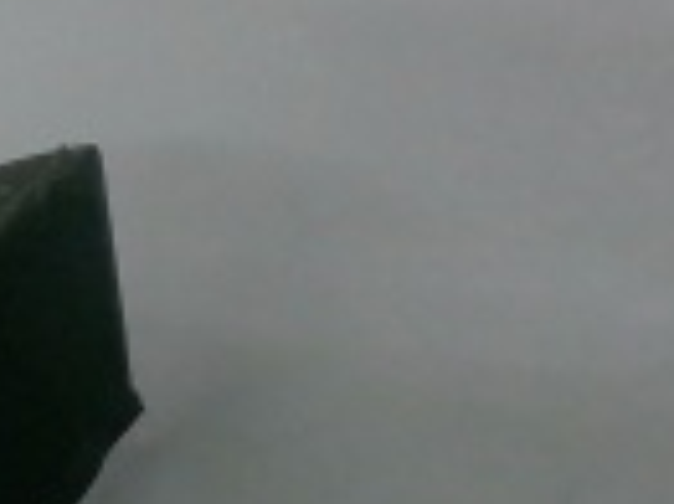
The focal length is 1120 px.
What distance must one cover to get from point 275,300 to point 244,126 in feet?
0.064

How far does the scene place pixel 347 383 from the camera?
109 mm

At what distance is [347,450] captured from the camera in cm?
10.7

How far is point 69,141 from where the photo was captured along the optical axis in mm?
124

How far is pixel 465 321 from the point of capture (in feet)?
0.355

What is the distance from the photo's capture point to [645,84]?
11.2 centimetres

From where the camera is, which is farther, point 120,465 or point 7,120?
point 7,120

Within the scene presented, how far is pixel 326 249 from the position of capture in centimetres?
11.3

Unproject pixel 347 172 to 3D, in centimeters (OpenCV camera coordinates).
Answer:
(0.1, -0.8, 11.6)

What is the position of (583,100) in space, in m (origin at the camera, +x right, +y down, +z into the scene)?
(0.025, -0.016, 0.113)

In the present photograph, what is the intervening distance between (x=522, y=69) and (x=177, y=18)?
0.126 ft

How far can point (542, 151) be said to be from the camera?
112mm

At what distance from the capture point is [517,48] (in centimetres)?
11.7

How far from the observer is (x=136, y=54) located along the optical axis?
0.125 metres

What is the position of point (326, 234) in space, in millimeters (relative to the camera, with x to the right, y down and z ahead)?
(-1, -2, 114)

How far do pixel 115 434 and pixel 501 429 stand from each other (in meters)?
0.034

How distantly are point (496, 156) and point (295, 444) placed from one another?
33 millimetres

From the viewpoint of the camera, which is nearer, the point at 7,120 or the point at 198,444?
the point at 198,444
